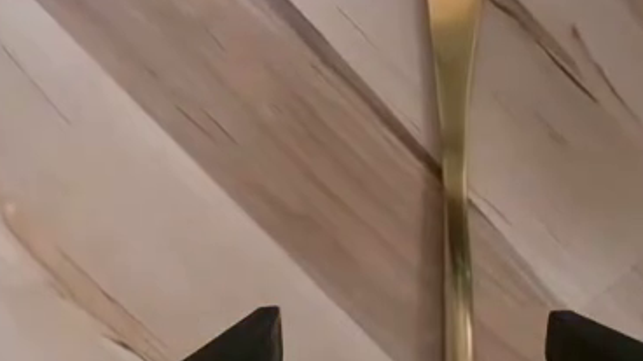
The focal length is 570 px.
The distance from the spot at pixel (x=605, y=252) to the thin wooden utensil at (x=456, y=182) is 4 cm.
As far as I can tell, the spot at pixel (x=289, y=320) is 15 cm from the camera.
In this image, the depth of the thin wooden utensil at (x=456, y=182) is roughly 13 cm.
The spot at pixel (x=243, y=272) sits 15 cm from the camera.
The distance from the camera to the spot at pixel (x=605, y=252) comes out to 13 cm.
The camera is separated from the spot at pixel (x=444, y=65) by 13 cm.
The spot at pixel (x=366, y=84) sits 13 cm from the camera.
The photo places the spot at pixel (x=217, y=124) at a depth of 14 cm.
